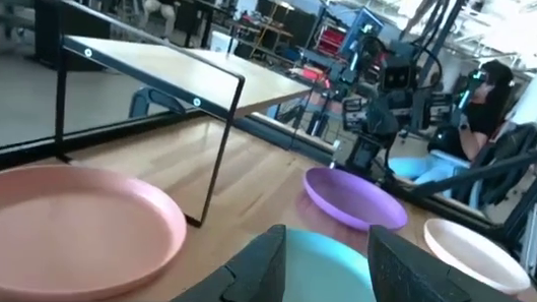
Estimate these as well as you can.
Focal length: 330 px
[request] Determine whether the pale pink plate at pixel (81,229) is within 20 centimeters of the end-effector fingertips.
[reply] No
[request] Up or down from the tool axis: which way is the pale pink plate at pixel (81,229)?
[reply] Down
